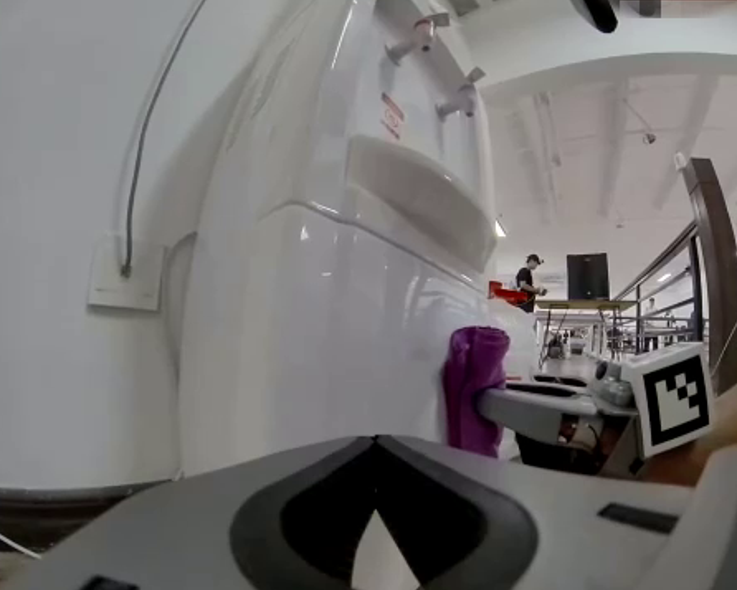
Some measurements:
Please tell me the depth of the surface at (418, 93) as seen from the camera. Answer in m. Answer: 0.264
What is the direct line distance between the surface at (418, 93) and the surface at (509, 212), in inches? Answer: 238.1
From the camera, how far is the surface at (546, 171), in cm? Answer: 357.2
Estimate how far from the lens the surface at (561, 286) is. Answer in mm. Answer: 5003
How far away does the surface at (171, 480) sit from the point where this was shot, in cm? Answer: 24.1
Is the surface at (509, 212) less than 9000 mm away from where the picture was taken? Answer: yes
